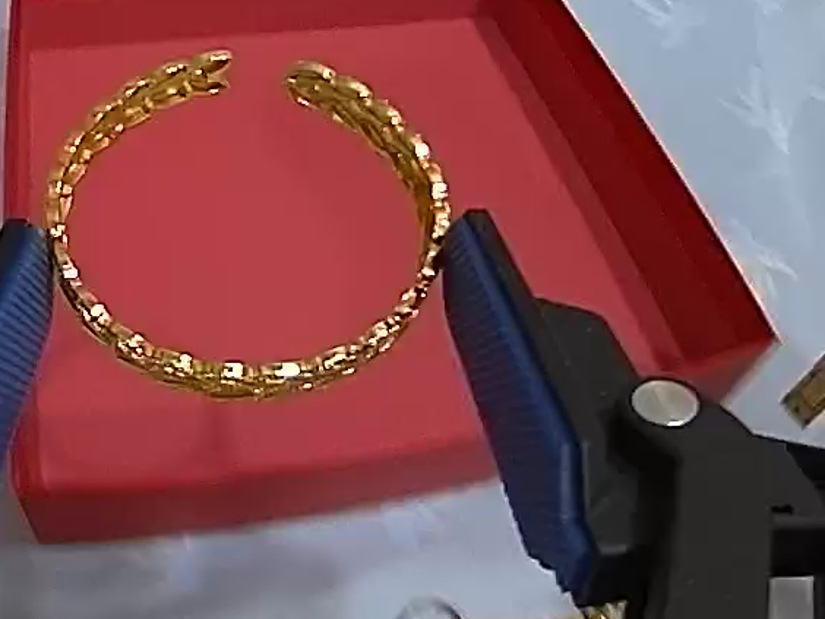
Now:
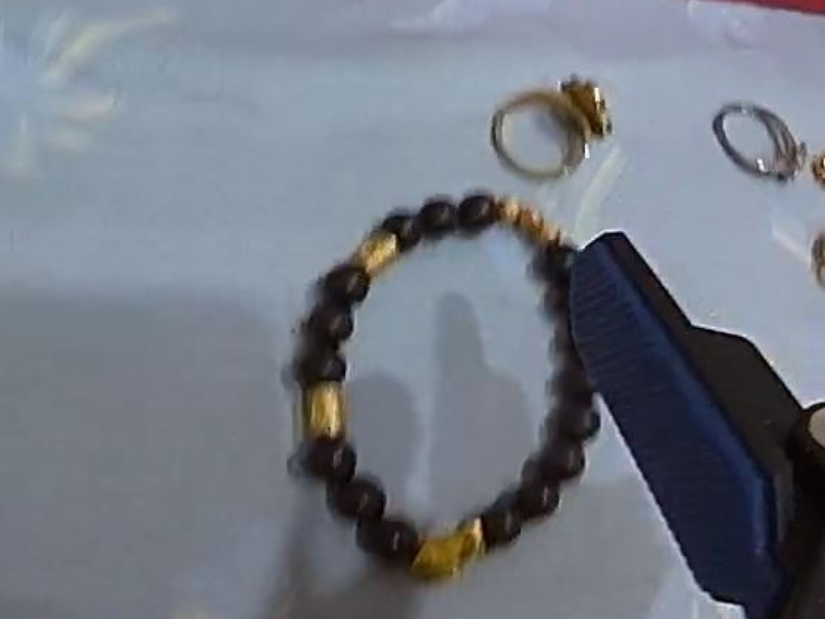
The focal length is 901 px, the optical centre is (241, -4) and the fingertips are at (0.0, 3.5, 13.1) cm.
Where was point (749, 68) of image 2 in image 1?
[437, 561]
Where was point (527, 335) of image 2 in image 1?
out of view
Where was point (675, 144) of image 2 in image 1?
out of view
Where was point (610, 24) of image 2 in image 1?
[309, 560]
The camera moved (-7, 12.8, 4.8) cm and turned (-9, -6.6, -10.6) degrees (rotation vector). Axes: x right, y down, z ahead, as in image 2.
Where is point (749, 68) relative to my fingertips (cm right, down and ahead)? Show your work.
In image 1: (437, 561)
Lens distortion: too large to triangulate
Depth ≈ 20.1 cm
Right of the camera ≈ 12.8 cm
Down from the camera ≈ 1.8 cm
Offset = (right, down, depth) - fingertips = (12.8, 1.8, 20.1) - (0.0, 3.5, 13.1) = (12.8, -1.7, 7.0) cm
Between the fingers? no
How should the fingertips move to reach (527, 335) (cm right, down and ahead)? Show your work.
In image 1: out of view, so can't triangulate
Depth ≈ 14.7 cm
Right of the camera ≈ 5.1 cm
Down from the camera ≈ 6.1 cm
Offset = (right, down, depth) - fingertips = (5.1, 6.1, 14.7) - (0.0, 3.5, 13.1) = (5.1, 2.6, 1.6) cm
Between the fingers? no
